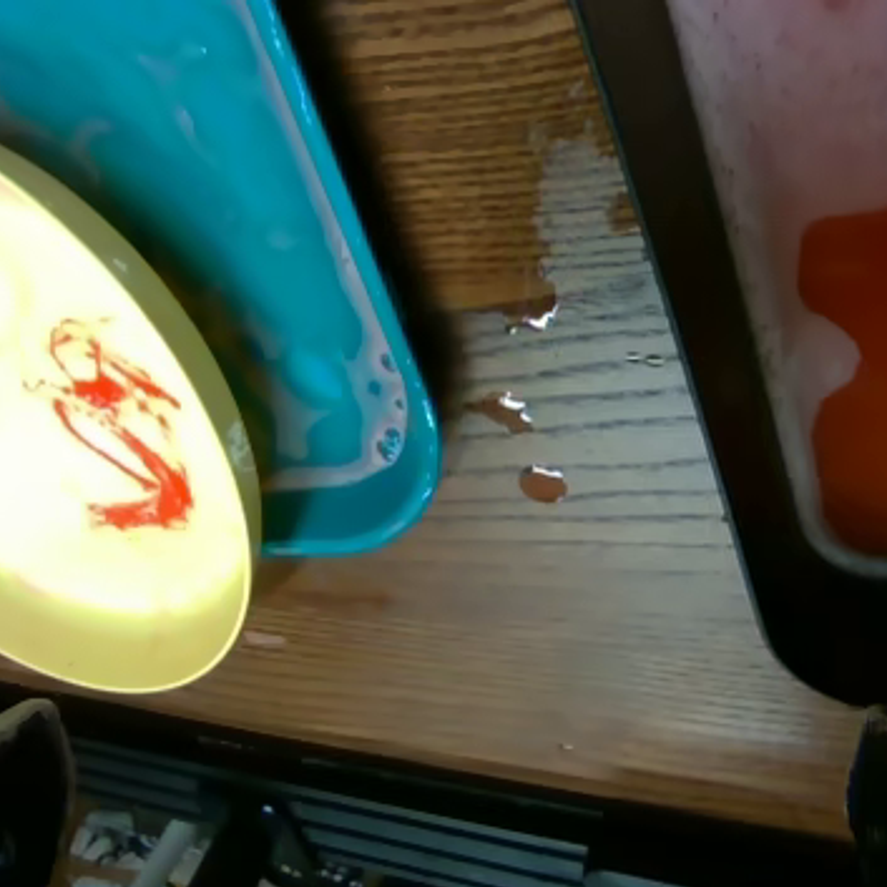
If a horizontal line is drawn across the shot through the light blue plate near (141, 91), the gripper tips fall below it.
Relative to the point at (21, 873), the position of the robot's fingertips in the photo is higher.
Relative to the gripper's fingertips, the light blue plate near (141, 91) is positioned 6.9 cm to the left, 6.9 cm up and 12.1 cm forward.
